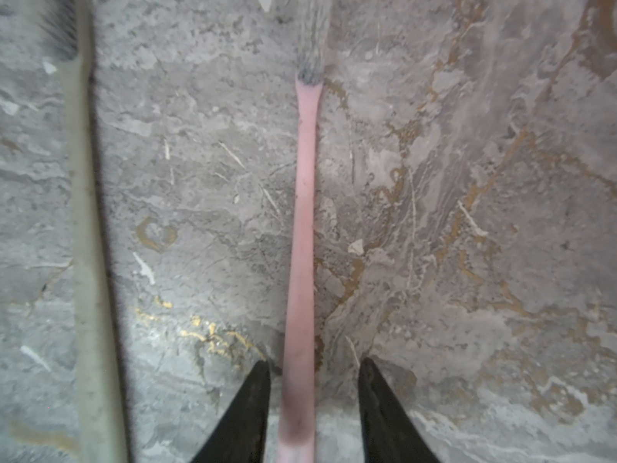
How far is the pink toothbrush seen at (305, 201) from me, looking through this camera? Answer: Approximately 0.094m.
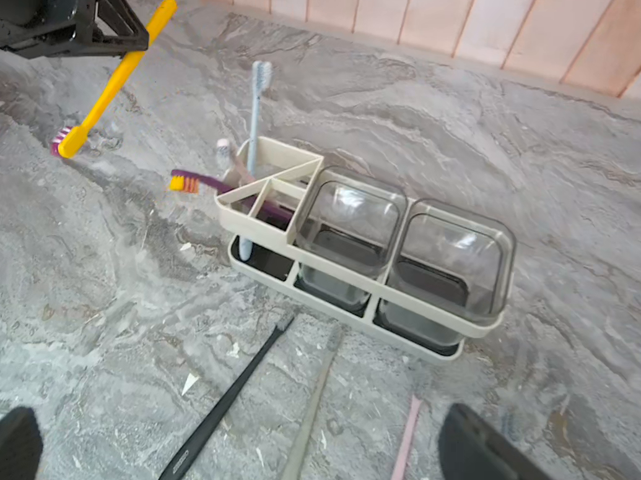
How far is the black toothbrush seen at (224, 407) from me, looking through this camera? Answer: Approximately 0.378m.
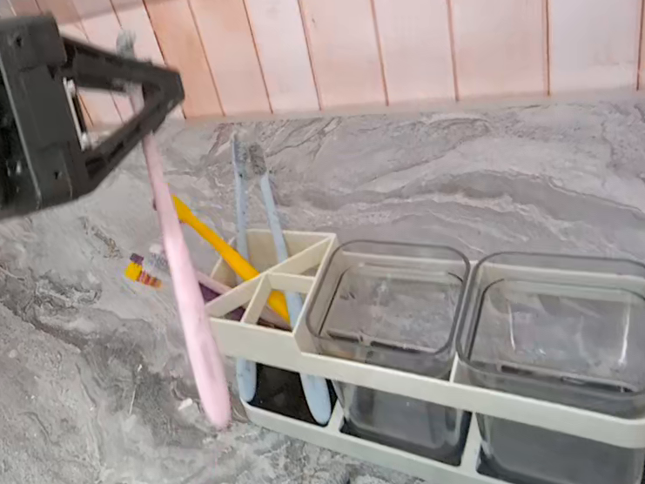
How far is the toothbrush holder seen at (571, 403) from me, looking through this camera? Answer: Approximately 0.329m.
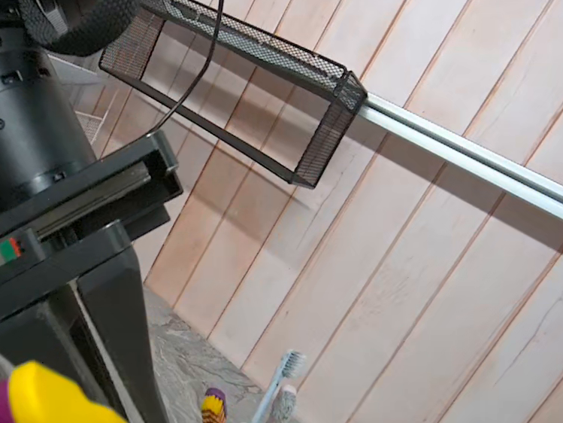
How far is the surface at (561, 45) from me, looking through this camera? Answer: Approximately 0.683m.
